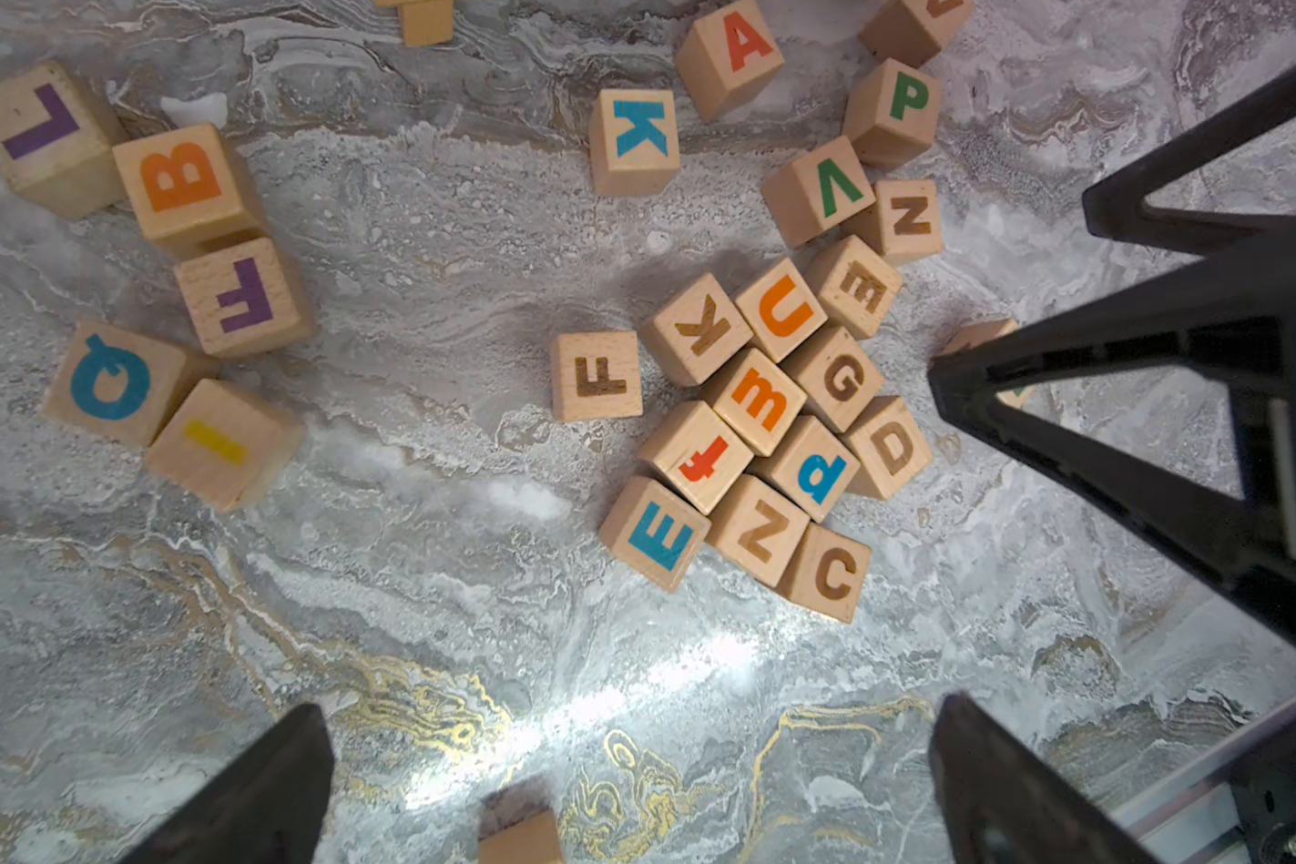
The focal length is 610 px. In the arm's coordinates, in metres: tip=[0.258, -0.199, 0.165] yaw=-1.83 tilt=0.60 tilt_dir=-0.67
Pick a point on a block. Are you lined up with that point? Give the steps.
Block: at (49, 130)
Going straight down, the gripper lands at: (534, 549)
Offset right in the picture ≈ -0.149 m
Offset up in the picture ≈ 0.130 m
Picture right, in the arm's axes = (cos(yaw), sin(yaw)) = (cos(-1.83), sin(-1.83)) = (-0.256, -0.967)
Picture up, in the arm's axes = (-sin(yaw), cos(yaw)) = (0.967, -0.256)
Move = offset right × picture right + offset up × picture up = -0.149 × (-0.256, -0.967) + 0.130 × (0.967, -0.256) = (0.164, 0.111) m
Target = tip + move = (0.258, -0.199) + (0.164, 0.111) = (0.422, -0.088) m
Distance to move = √(0.164² + 0.111²) = 0.198 m
Lined up (within 0.02 m)? 0.198 ≥ 0.02, so no
